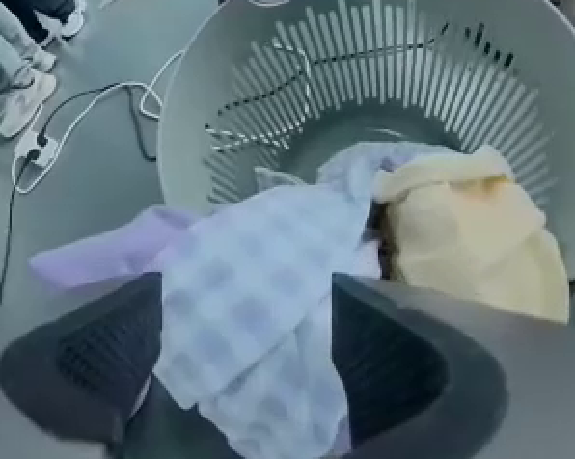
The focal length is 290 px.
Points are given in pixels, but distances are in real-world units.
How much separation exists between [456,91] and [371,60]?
11.9 cm

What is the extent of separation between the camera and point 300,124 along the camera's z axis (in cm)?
42.7

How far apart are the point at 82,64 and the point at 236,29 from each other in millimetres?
997

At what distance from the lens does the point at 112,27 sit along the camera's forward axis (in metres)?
0.85

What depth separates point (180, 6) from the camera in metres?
0.77

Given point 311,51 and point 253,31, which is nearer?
point 253,31

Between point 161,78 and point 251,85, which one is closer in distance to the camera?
point 251,85

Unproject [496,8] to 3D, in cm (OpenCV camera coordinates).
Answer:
(19.7, -17.4, 18.4)

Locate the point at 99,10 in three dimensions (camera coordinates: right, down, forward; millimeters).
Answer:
(-922, -1028, 960)

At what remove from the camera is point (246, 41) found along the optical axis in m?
0.28

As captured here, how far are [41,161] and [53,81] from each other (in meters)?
0.43

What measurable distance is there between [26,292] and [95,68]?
769 millimetres

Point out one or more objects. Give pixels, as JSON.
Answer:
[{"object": "blue checked cloth", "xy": [263, 301]}, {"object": "pale yellow garment", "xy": [477, 226]}]

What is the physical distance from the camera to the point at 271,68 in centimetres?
32.7

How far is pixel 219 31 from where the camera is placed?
249 millimetres

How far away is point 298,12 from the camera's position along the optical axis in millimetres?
275

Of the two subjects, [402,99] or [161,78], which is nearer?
[402,99]

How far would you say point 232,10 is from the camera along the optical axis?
0.784 ft
